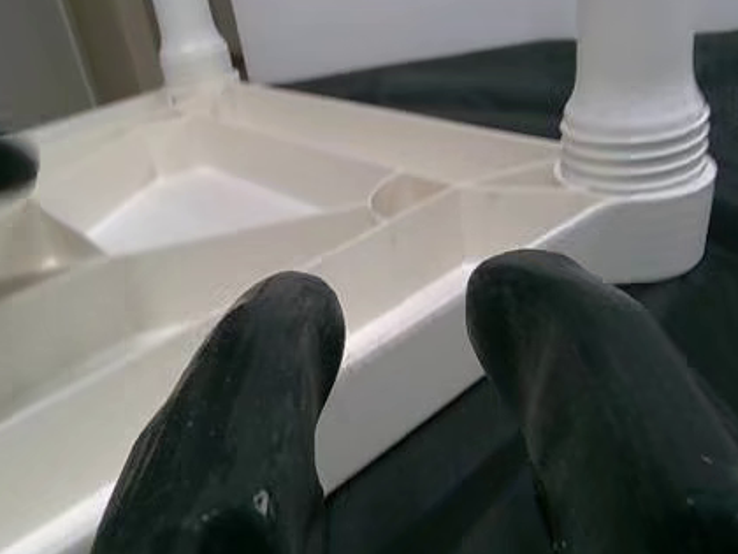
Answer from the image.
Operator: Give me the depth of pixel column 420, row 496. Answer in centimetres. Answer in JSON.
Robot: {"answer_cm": 19.6}
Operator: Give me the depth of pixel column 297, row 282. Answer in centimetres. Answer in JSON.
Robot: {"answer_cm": 9.0}
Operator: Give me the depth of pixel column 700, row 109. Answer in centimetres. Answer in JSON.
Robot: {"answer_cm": 23.9}
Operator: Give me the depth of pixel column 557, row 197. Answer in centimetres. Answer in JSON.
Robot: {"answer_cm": 24.2}
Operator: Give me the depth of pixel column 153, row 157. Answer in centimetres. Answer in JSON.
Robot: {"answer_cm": 42.9}
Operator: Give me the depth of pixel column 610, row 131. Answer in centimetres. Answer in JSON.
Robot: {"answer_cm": 23.6}
